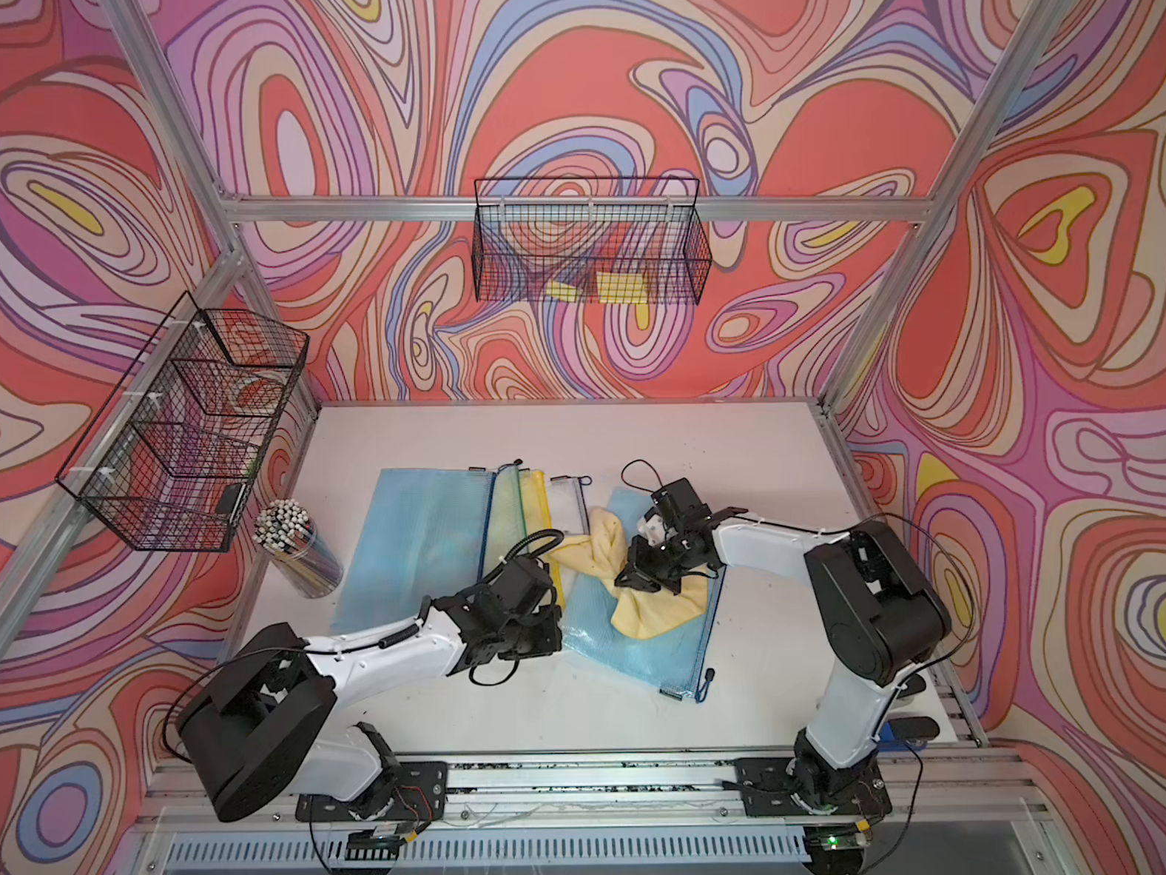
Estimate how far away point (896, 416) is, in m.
1.043
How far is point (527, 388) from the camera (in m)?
1.244
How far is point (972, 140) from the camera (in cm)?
82.4
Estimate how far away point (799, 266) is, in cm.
102.6
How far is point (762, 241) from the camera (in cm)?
99.4
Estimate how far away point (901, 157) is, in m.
0.879
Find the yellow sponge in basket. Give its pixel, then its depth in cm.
(624, 283), 93.0 cm
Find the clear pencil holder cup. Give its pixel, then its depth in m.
(285, 531), 0.809 m
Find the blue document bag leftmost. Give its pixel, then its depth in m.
(419, 537), 1.013 m
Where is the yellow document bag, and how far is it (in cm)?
(535, 501), 105.2 cm
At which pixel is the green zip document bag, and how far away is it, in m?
(506, 526), 1.012 m
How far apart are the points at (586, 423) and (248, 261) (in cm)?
73.9
